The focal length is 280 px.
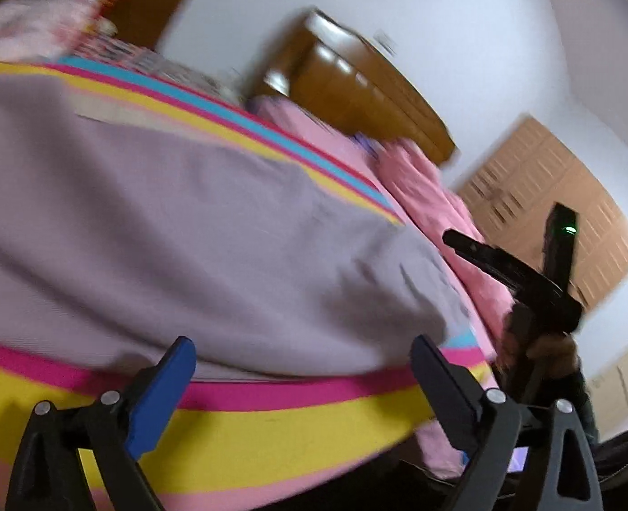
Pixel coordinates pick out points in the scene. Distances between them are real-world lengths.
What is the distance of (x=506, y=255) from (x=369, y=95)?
5.544 ft

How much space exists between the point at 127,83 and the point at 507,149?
332.3 cm

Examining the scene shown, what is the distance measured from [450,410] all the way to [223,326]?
132 millimetres

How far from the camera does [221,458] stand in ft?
0.347

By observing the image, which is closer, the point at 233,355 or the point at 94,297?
the point at 94,297

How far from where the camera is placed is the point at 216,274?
182mm

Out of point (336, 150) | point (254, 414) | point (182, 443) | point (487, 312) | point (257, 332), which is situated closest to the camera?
point (182, 443)

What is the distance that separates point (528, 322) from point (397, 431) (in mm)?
174

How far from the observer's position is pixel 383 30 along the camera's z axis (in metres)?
1.319

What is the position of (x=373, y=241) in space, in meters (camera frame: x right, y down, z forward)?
(0.084, -0.019, 0.388)

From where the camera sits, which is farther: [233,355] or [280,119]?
[280,119]

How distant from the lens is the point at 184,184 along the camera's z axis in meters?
0.217

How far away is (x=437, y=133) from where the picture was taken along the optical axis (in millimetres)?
2040

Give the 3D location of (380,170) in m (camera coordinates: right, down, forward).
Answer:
(0.350, -0.441, 1.385)

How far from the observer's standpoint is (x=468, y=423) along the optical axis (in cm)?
6.5

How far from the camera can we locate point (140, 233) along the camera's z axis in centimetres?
15.8

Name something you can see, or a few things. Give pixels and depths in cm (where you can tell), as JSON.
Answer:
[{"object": "lilac-grey pants", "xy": [161, 246], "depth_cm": 16.4}, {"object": "wooden wardrobe", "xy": [566, 201]}, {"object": "pink blanket", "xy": [436, 201], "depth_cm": 123.0}, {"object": "wooden headboard", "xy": [363, 87], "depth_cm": 149.6}, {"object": "striped bed cover", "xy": [259, 427], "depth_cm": 13.1}]

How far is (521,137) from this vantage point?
7.333 ft
